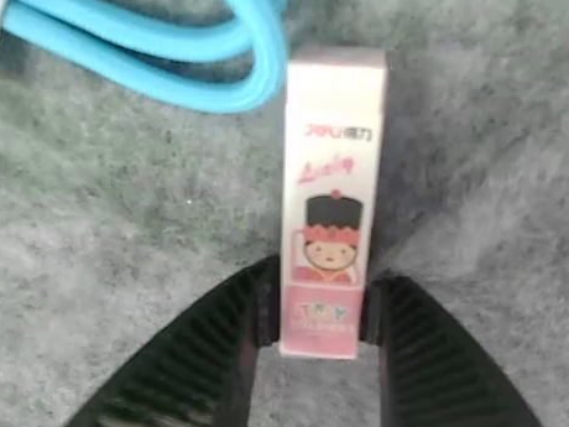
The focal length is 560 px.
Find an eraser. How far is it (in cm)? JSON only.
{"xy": [335, 83], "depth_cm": 8.7}
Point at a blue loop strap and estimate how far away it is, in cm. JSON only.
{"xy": [88, 30], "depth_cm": 9.8}
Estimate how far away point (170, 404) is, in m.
0.09
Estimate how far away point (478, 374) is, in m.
0.10
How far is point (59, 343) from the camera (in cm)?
13.4
